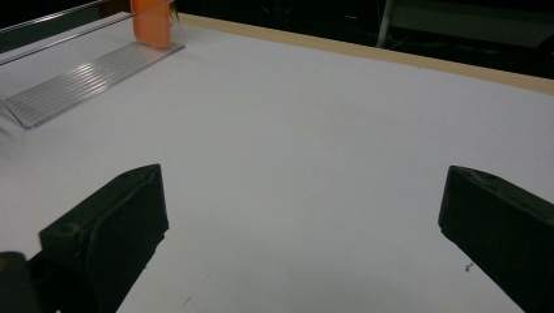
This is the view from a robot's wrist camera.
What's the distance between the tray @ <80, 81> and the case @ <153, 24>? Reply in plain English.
Just about 13.6 cm.

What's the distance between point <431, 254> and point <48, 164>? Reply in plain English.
Just about 34.2 cm.

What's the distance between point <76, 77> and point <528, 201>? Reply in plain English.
Just about 48.5 cm.

